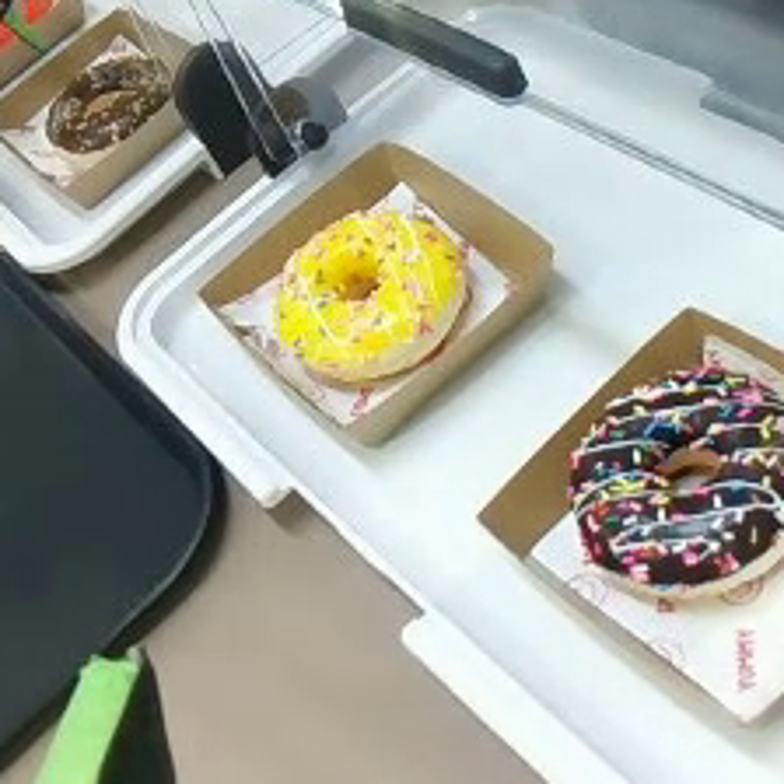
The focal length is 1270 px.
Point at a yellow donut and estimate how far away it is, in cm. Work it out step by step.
Location: (372, 288)
Edges: (303, 363), (439, 227)
Apparent size = √((439 - 303)² + (363 - 227)²) = 192 px
True size ≈ 9.1 cm
Depth = focal length · true size / apparent size = 1270 · 9.1 / 192 = 60.2 cm
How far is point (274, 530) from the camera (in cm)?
55.9
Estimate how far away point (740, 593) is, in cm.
44.3
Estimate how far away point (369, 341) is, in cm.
57.4
